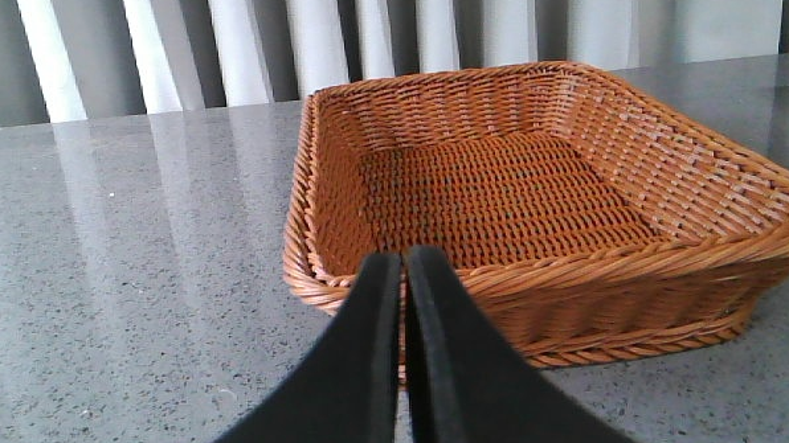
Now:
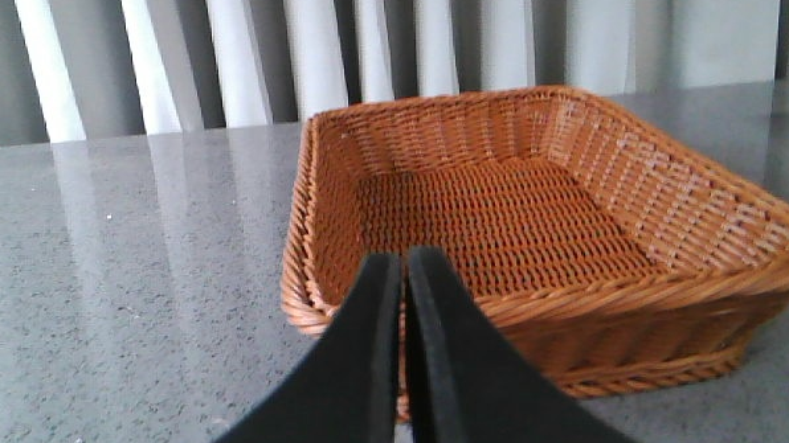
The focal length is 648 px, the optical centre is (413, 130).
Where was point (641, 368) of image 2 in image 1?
[645, 335]
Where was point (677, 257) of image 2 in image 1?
[680, 226]
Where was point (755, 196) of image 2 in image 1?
[759, 165]
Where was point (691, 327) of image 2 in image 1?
[695, 293]
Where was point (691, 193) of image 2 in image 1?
[695, 164]
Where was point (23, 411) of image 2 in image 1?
[30, 384]
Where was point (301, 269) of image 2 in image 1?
[303, 241]
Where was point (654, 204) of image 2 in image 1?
[657, 175]
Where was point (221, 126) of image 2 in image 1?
[222, 105]
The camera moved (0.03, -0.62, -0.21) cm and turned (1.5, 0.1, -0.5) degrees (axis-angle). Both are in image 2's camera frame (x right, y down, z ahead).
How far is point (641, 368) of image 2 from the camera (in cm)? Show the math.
Same point in image 1: (645, 335)
Lens distortion: small
Without the rotation = (645, 335) rotated by (-1.5, -0.1, 0.5) degrees = (644, 356)
Disparity in y = 356 − 368 = -12 px
Pixels from centre = 356 − 130 = 226 px
Depth = (focal length × move down − pixels from centre × move ahead) / disparity = (648 × (-0.62) − 226 × (-0.21)) / (-12) = (-401.76 − (-47.46)) / (-12) = -354.3 / (-12) = 29.5 cm
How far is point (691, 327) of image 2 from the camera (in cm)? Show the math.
Same point in image 1: (695, 293)
Lens distortion: small
Without the rotation = (695, 293) rotated by (-1.5, -0.1, 0.5) degrees = (694, 314)
Disparity in y = 314 − 327 = -13 px
Pixels from centre = 314 − 130 = 184 px
Depth = (focal length × move down − pixels from centre × move ahead) / disparity = (648 × (-0.62) − 184 × (-0.21)) / (-13) = (-401.76 − (-38.64)) / (-13) = -363.12 / (-13) = 27.9 cm
